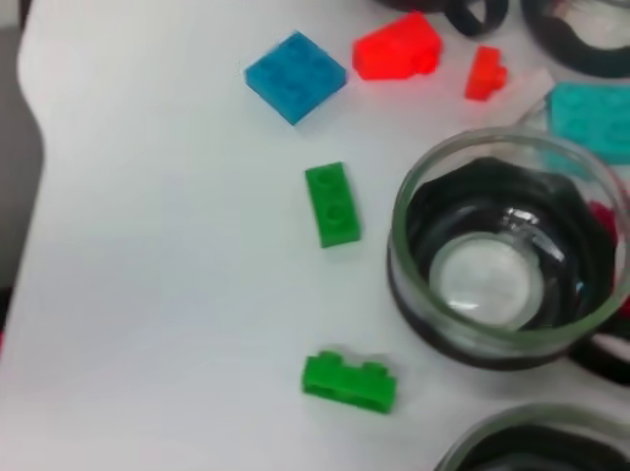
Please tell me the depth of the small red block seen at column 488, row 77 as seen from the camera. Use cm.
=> 30.4
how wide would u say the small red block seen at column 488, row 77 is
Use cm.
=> 1.4
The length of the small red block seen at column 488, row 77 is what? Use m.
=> 0.021
